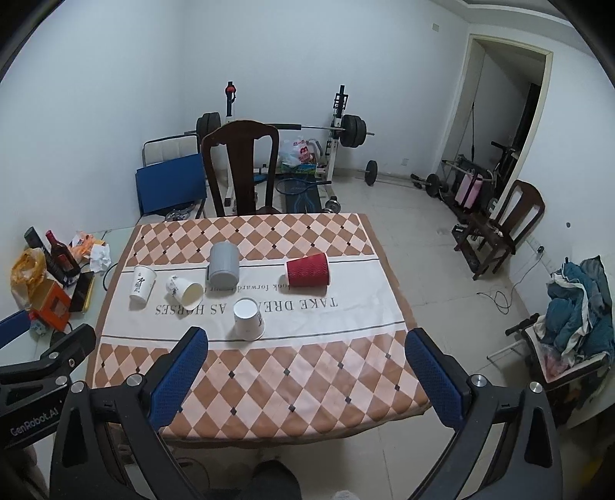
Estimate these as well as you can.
1. Determine whether the grey mug @ (224, 264) is positioned at a distance of less than 200 millimeters from the camera.
No
2. Figure out whether the red ribbed cup @ (308, 270) or the white paper cup @ (249, 318) is nearer the camera.
The white paper cup
3. I want to know how far the point at (143, 149) is from the camera.
Around 1097 millimeters
4. The point at (412, 222) is how far from the camera?
Around 2128 millimeters
5. Work out which of the point at (205, 125) and the point at (226, 354) is closer to the camera.
The point at (226, 354)
6. is the point at (297, 379) more distant from the lens than the point at (432, 261)
No
